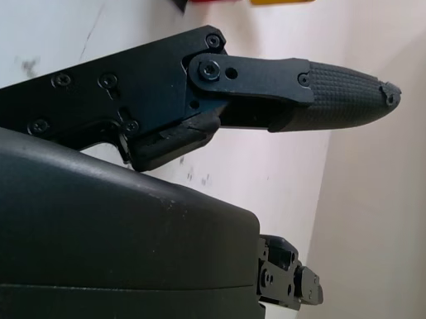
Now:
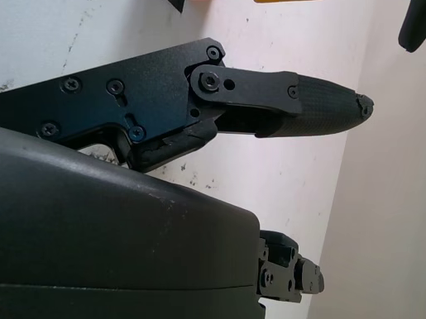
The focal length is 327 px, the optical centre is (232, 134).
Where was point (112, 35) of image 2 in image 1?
[123, 30]
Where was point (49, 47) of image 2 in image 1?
[69, 36]
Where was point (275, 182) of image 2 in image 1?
[265, 186]
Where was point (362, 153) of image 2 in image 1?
[343, 162]
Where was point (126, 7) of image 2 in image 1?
[136, 6]
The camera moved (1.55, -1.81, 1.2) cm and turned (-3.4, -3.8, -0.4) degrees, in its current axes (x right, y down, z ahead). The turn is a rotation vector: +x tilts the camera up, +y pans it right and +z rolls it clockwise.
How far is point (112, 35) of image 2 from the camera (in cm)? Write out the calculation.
Same point in image 1: (123, 30)
Lens distortion: small
With the camera's turn undone = (123, 30) rotated by (3.4, 3.8, 0.4) degrees = (145, 10)
Shift in x = 145 - 112 = 33 px
Pixels from centre = 145 - 232 = -87 px
Depth = (focal length · move right - pixels from centre · move ahead) / shift = (327 · 1.55 - (-87) · 1.2) / 33 = (506.85 - (-104.4)) / 33 = 611.25 / 33 = 18.5 cm
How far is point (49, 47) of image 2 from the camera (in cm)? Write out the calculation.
Same point in image 1: (69, 36)
Lens distortion: small
With the camera's turn undone = (69, 36) rotated by (3.4, 3.8, 0.4) degrees = (93, 17)
Shift in x = 93 - 49 = 44 px
Pixels from centre = 93 - 232 = -139 px
Depth = (focal length · move right - pixels from centre · move ahead) / shift = (327 · 1.55 - (-139) · 1.2) / 44 = (506.85 - (-166.8)) / 44 = 673.65 / 44 = 15.3 cm
